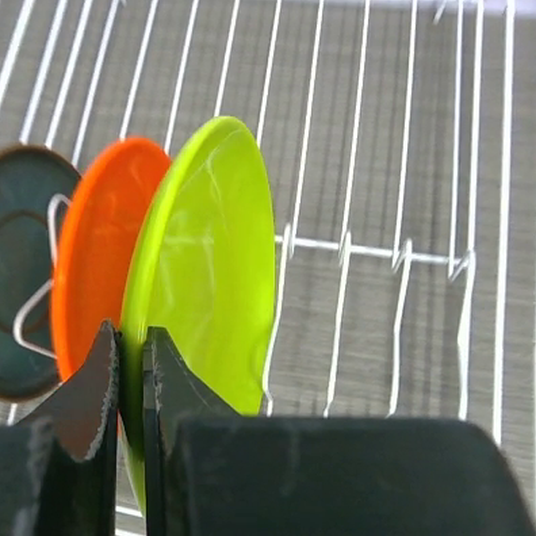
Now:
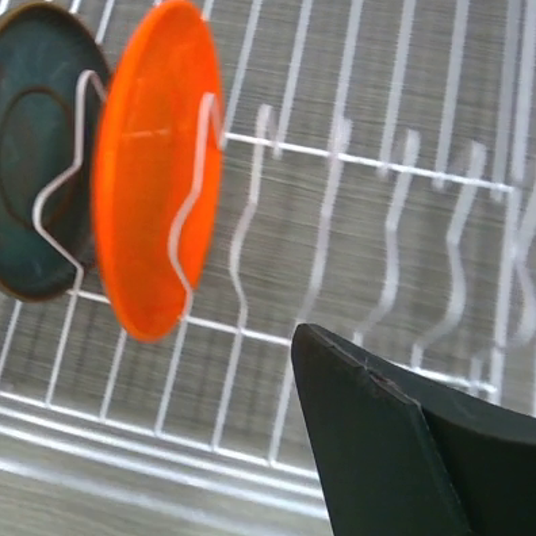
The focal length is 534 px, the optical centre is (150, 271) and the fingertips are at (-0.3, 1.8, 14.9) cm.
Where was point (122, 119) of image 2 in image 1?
[73, 250]
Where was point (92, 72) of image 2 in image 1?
[63, 196]
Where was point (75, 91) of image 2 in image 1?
[47, 214]
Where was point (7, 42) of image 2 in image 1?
out of view
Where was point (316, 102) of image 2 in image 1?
[283, 186]
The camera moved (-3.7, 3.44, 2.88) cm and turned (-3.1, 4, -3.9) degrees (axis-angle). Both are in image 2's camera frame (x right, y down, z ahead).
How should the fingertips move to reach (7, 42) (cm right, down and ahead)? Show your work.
In image 1: out of view, so can't triangulate
Depth ≈ 22.1 cm
Right of the camera = (x - centre x) · depth / focal length = (7 - 150) · 22.1 / 534 = -5.9 cm
Down from the camera = (y - centre y) · depth / focal length = (42 - 271) · 22.1 / 534 = -9.5 cm
Offset = (right, down, depth) - fingertips = (-5.9, -9.5, 22.1) - (-0.3, 1.8, 14.9) = (-5.6, -11.3, 7.2) cm
Would closing now pinch that exact spot? no
